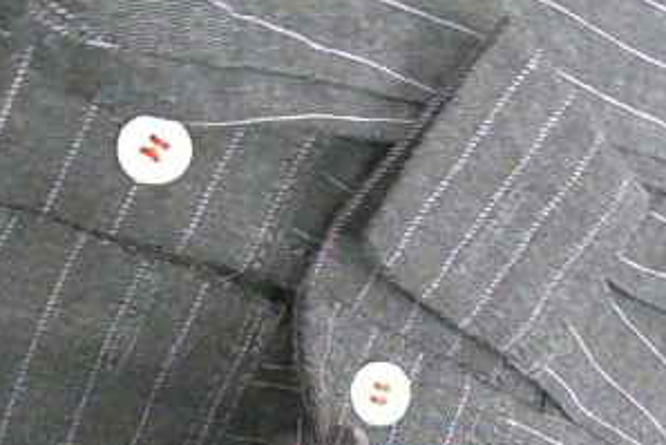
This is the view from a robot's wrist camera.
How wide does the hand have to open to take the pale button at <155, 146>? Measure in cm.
1.2 centimetres

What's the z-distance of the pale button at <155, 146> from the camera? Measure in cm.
14.0 centimetres

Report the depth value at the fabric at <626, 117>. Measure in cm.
17.0 centimetres

